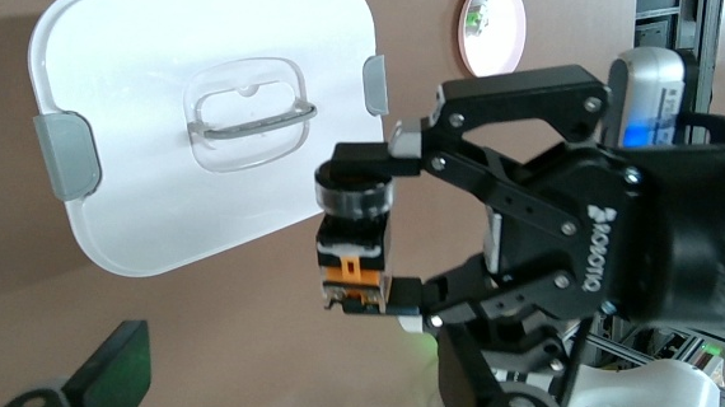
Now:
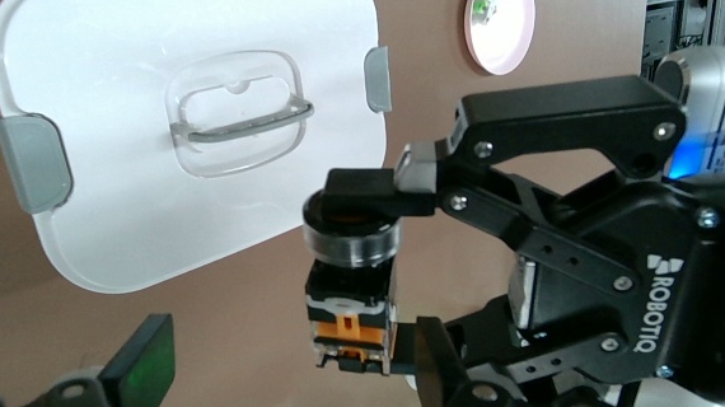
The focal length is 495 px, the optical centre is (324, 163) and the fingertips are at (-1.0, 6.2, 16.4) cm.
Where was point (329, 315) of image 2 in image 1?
[336, 259]
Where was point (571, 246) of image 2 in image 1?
[527, 198]
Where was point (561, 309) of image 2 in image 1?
[524, 255]
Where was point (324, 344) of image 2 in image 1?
[331, 287]
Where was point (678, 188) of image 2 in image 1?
[612, 154]
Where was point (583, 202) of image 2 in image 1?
[538, 166]
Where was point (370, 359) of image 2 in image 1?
[369, 301]
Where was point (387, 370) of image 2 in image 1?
[383, 311]
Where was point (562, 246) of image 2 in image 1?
[520, 198]
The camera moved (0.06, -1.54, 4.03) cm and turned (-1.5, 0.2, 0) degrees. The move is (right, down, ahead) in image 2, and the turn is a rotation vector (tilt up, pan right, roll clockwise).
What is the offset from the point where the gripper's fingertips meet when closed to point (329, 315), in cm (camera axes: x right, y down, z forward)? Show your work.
Match in image 1: (336, 259)
Lens distortion: small
Corrected for the turn = (336, 259) rotated by (1.5, -0.2, 0) degrees = (334, 246)
Parallax in y = 246 − 315 = -69 px
Pixels from centre = 246 − 163 = 83 px
Depth = (focal length × move down − pixels from centre × move ahead) / parallax = (495 × (-1.54) − 83 × 4.03) / (-69) = (-762.3 − 334.49) / (-69) = -1096.79 / (-69) = 15.9 cm
Right of the camera = (x − centre x) × depth / focal length = (329 − 324) × 15.9 / 495 = 0.2 cm
Down from the camera = (y − centre y) × depth / focal length = (315 − 163) × 15.9 / 495 = 4.9 cm
Offset = (right, down, depth) − fingertips = (0.2, 4.9, 15.9) − (-1.0, 6.2, 16.4) = (1.2, -1.3, -0.5) cm
Between the fingers? maybe
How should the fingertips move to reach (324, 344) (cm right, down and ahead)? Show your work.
Match in image 1: (331, 287)
Lens distortion: small
Corrected for the turn = (331, 287) rotated by (1.5, -0.2, 0) degrees = (329, 273)
Parallax in y = 273 − 344 = -71 px
Pixels from centre = 273 − 163 = 110 px
Depth = (focal length × move down − pixels from centre × move ahead) / parallax = (495 × (-1.54) − 110 × 4.03) / (-71) = (-762.3 − 443.3) / (-71) = -1205.6 / (-71) = 17.0 cm
Right of the camera = (x − centre x) × depth / focal length = (324 − 324) × 17.0 / 495 = 0.0 cm
Down from the camera = (y − centre y) × depth / focal length = (344 − 163) × 17.0 / 495 = 6.2 cm
Offset = (right, down, depth) − fingertips = (0.0, 6.2, 17.0) − (-1.0, 6.2, 16.4) = (1.0, 0.0, 0.6) cm
Between the fingers? yes
